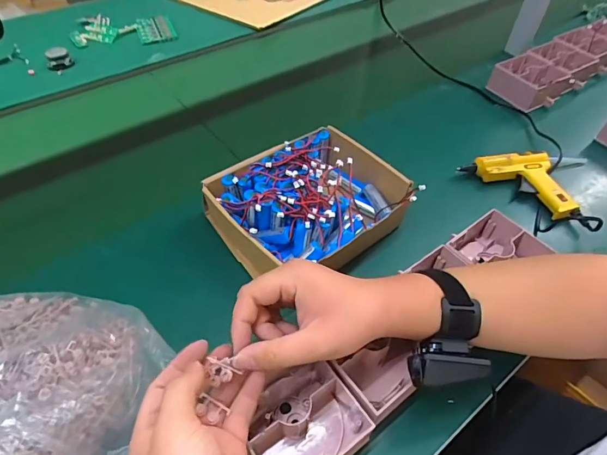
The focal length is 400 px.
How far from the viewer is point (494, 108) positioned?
765 mm

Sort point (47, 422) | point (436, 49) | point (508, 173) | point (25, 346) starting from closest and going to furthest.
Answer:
point (47, 422) < point (25, 346) < point (508, 173) < point (436, 49)

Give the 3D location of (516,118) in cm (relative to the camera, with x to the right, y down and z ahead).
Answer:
(39.6, -20.2, 73.8)

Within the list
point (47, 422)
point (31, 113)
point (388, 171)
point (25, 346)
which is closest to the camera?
point (47, 422)

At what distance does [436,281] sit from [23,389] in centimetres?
38.1

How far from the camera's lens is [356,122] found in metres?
0.821

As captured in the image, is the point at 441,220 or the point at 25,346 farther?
the point at 441,220

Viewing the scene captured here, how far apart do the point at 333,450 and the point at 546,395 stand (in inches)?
13.73

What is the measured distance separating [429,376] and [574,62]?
762mm

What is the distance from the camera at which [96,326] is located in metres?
0.413

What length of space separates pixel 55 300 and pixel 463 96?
761mm

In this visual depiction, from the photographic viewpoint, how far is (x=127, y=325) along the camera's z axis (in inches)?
16.74

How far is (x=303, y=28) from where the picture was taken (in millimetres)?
978

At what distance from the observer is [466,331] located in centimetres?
35.0

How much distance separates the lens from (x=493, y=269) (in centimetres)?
39.6

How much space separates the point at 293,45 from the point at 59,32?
0.544 meters

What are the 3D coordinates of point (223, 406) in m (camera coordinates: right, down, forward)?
(-0.067, 0.149, 0.331)

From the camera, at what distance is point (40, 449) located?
1.032ft

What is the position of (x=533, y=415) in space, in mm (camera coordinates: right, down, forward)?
(298, 244, 516)

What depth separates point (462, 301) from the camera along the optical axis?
1.147 ft

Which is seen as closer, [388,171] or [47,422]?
[47,422]

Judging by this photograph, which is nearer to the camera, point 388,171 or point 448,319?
point 448,319

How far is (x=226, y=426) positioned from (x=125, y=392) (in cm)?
11.8
